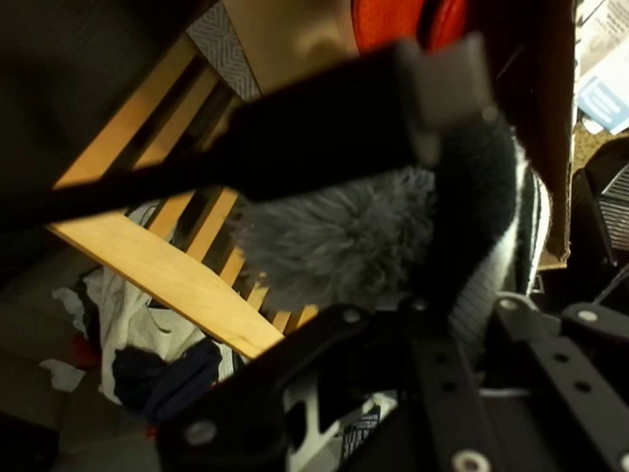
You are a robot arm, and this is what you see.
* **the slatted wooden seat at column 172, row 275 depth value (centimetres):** 69.7
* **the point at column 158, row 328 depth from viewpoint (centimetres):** 131.0
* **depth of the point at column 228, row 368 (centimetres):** 134.5
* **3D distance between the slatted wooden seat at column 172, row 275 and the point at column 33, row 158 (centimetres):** 106.9
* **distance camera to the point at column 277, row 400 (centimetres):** 9.4
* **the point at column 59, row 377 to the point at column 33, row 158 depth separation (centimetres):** 88.4
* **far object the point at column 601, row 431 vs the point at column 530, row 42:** point at column 530, row 42
